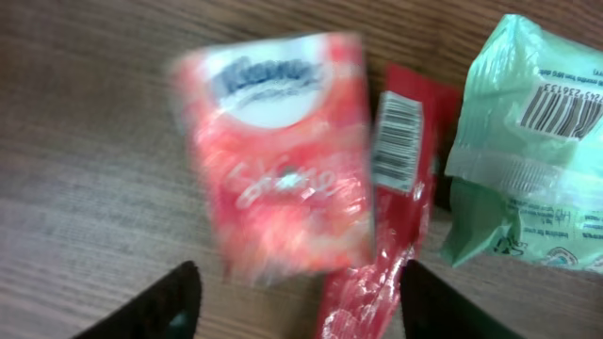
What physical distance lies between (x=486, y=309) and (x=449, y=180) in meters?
0.069

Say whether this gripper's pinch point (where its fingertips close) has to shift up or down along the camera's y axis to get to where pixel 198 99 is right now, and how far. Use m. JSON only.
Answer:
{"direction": "up", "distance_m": 0.055}

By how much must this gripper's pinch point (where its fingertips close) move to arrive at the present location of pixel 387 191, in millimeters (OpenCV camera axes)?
(32, -26, 17)

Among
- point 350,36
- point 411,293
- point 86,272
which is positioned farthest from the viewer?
point 86,272

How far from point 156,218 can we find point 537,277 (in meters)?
0.173

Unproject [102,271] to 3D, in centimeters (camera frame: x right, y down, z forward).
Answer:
(-9.2, 4.7, 14.0)

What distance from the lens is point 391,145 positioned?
4.33 inches

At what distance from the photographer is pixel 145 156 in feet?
0.408

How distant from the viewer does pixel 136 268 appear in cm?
13.9

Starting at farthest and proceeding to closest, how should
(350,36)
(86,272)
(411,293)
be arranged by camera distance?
(86,272) > (350,36) > (411,293)

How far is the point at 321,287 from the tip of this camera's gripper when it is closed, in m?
0.050

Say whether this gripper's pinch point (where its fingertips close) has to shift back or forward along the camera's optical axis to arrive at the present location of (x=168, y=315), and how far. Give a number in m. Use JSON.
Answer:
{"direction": "back", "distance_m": 0.022}

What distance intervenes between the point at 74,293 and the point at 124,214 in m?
0.051

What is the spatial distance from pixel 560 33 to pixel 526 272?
0.100 metres

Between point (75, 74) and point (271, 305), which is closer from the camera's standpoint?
point (75, 74)

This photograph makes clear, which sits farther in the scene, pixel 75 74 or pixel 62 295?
pixel 62 295

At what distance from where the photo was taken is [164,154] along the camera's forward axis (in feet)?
0.408

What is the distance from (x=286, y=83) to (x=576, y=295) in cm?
16.3

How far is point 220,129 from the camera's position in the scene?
0.302 ft

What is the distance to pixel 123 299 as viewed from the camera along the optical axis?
144 millimetres

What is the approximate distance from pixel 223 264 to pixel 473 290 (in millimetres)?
115

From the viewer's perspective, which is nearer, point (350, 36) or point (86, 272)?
point (350, 36)

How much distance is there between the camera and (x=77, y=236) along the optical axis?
5.30 inches

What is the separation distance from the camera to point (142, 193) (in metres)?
0.129

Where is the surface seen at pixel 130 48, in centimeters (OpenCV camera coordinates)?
(-6.4, -4.6, 11.3)

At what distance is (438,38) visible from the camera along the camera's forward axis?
0.112 meters

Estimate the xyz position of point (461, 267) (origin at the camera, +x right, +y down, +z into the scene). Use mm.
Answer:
(72, 44, 137)
